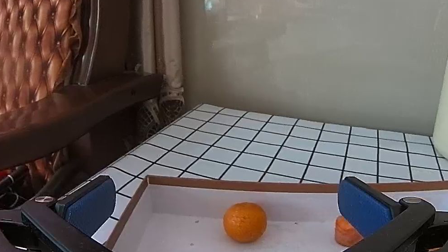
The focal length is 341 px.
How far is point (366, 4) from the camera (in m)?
0.525
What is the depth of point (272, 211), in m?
0.315
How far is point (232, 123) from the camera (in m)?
0.573
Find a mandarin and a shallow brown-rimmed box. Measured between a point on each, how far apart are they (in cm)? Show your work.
Mandarin: pixel (245, 222), depth ~ 28.2 cm
Shallow brown-rimmed box: pixel (183, 220), depth ~ 32.1 cm
Gap across the image ~ 6.1 cm
Depth gap = 32.1 - 28.2 = 3.9 cm
Distance = sqrt(gap across the image**2 + depth gap**2) = sqrt(6.1**2 + 3.9**2) = 7.2 cm
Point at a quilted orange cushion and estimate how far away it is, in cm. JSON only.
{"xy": [2, 20], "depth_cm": 61.0}
